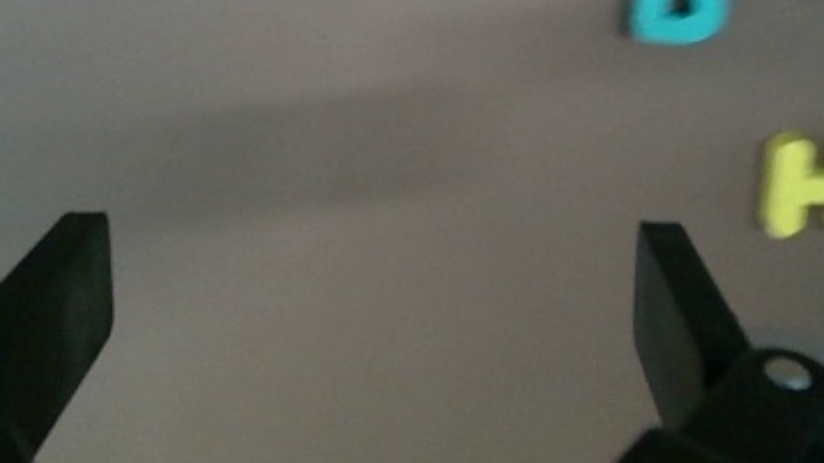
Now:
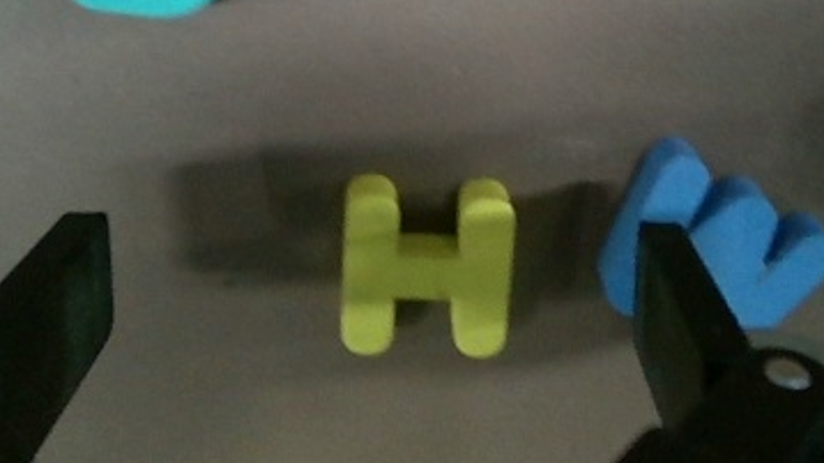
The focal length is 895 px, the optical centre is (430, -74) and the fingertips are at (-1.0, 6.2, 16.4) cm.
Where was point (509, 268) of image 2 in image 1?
out of view
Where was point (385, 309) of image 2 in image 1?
[796, 211]
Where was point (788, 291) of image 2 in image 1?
out of view
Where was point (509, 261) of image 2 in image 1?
out of view
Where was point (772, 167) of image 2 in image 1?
out of view
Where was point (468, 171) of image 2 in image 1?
out of view
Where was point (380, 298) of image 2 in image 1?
[794, 204]
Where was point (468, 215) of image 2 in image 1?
out of view
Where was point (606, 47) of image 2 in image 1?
out of view
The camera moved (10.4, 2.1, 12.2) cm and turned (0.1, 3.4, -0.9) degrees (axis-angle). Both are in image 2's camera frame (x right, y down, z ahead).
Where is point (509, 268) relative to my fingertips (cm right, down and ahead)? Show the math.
In image 1: out of view, so can't triangulate
Depth ≈ 15.3 cm
Right of the camera = (x - centre x) · depth / focal length = (509 - 430) · 15.3 / 895 = 1.4 cm
Down from the camera = (y - centre y) · depth / focal length = (268 - (-74)) · 15.3 / 895 = 5.8 cm
Offset = (right, down, depth) - fingertips = (1.4, 5.8, 15.3) - (-1.0, 6.2, 16.4) = (2.4, -0.4, -1.1) cm
Between the fingers? maybe
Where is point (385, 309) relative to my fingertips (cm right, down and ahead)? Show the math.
In image 1: (796, 211)
Lens distortion: small
Corrected for the turn = (796, 211) rotated by (-0.1, -3.4, 0.9) degrees = (731, 212)
Parallax in x = 731 - 385 = 346 px
Pixels from centre = 731 - 430 = 301 px
Depth = (focal length · move right - pixels from centre · move ahead) / parallax = (895 · 10.4 - 301 · 12.2) / 346 = (9308 - 3672.2) / 346 = 5635.8 / 346 = 16.3 cm
Right of the camera = (x - centre x) · depth / focal length = (385 - 430) · 16.3 / 895 = -0.8 cm
Down from the camera = (y - centre y) · depth / focal length = (309 - (-74)) · 16.3 / 895 = 7.0 cm
Offset = (right, down, depth) - fingertips = (-0.8, 7.0, 16.3) - (-1.0, 6.2, 16.4) = (0.2, 0.8, -0.1) cm
Between the fingers? yes
